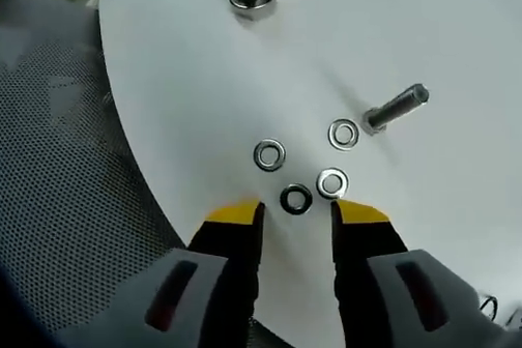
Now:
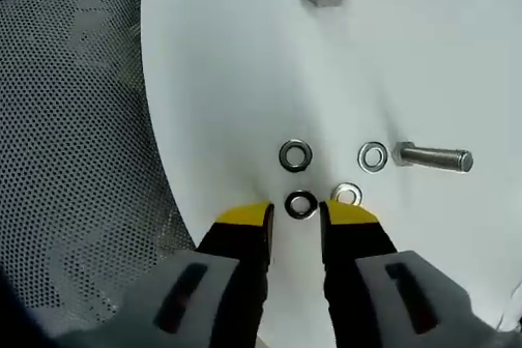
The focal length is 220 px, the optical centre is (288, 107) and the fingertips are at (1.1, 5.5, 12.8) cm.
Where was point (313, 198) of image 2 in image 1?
[307, 191]
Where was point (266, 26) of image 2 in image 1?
[213, 50]
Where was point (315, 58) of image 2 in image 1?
[262, 64]
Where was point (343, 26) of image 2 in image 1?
[279, 29]
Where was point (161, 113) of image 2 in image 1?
[145, 157]
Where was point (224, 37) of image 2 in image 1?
[180, 72]
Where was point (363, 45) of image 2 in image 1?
[301, 38]
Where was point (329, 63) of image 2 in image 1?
[276, 64]
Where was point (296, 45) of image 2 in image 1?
[242, 57]
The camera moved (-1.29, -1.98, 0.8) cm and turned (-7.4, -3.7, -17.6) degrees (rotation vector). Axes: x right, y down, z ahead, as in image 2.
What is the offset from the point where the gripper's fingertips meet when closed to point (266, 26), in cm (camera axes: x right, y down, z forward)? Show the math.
Match in image 1: (213, 50)
Lens distortion: small
With the camera's turn undone = (213, 50) rotated by (7.4, 3.7, 17.6) degrees = (251, 1)
Parallax in y = 1 − 26 = -25 px
Pixels from centre = 1 − 107 = -106 px
Depth = (focal length × move down − pixels from centre × move ahead) / parallax = (220 × (-1.98) − (-106) × 0.8) / (-25) = (-435.6 − (-84.8)) / (-25) = -350.8 / (-25) = 14.0 cm
Right of the camera ≈ -1.4 cm
Down from the camera ≈ -5.5 cm
Offset = (right, down, depth) − fingertips = (-1.4, -5.5, 14.0) − (1.1, 5.5, 12.8) = (-2.5, -11.0, 1.2) cm
If I closed now, would that point be between the fingertips? no
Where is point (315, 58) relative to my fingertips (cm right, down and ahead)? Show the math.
Match in image 1: (262, 64)
Lens distortion: small
With the camera's turn undone = (262, 64) rotated by (7.4, 3.7, 17.6) degrees = (295, 30)
Parallax in y = 30 − 58 = -28 px
Pixels from centre = 30 − 107 = -77 px
Depth = (focal length × move down − pixels from centre × move ahead) / parallax = (220 × (-1.98) − (-77) × 0.8) / (-28) = (-435.6 − (-61.6)) / (-28) = -374 / (-28) = 13.4 cm
Right of the camera = (x − centre x) × depth / focal length = (315 − 288) × 13.4 / 220 = 1.6 cm
Down from the camera = (y − centre y) × depth / focal length = (58 − 107) × 13.4 / 220 = -3.0 cm
Offset = (right, down, depth) − fingertips = (1.6, -3.0, 13.4) − (1.1, 5.5, 12.8) = (0.5, -8.5, 0.6) cm
If I closed now, would that point be between the fingertips? no
